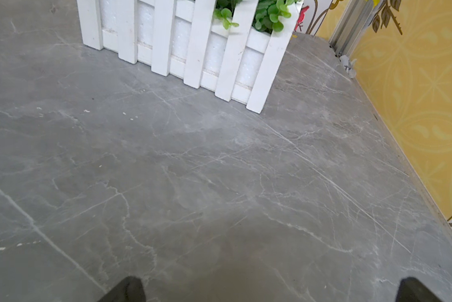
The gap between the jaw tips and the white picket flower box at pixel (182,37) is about 24.9 centimeters.
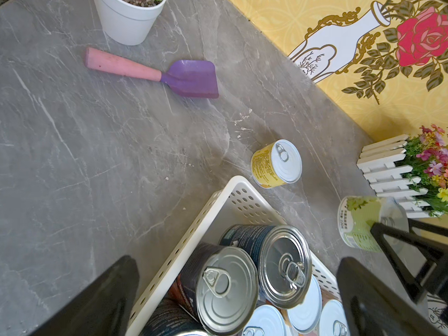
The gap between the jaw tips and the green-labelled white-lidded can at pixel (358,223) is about 27.5 centimeters.
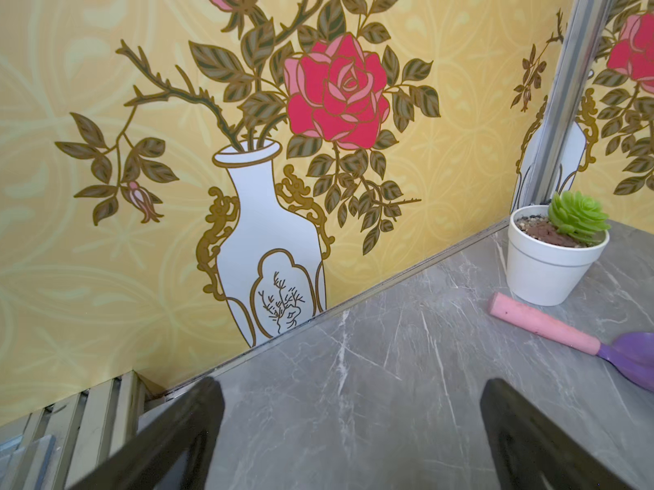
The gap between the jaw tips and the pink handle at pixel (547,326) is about 28.3 centimeters.
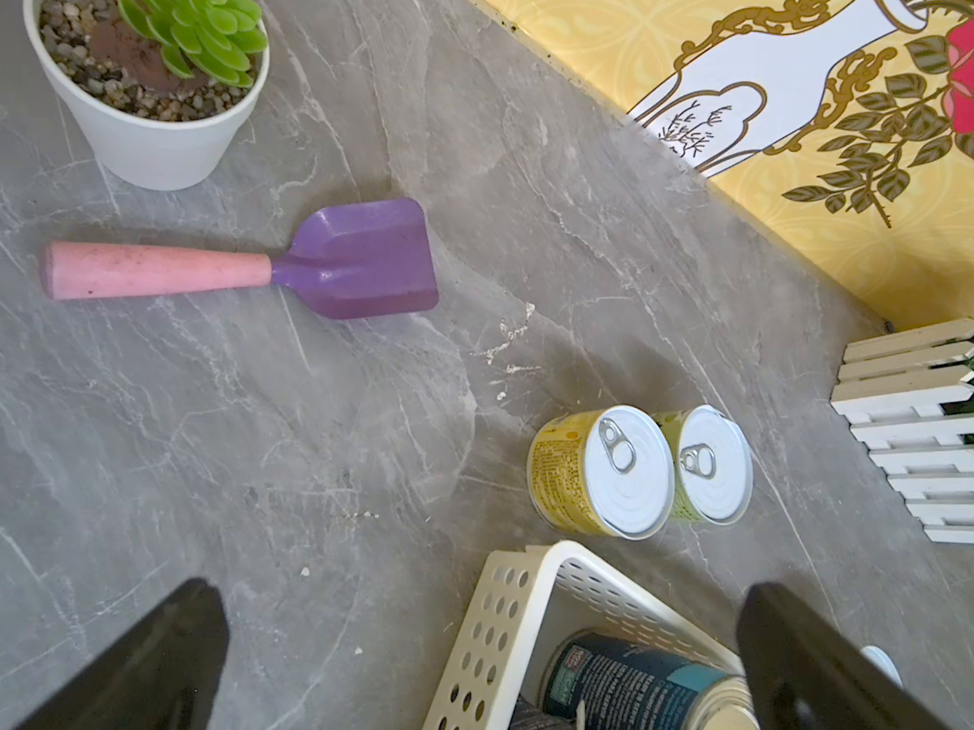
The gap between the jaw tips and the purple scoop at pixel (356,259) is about 26.5 centimeters.
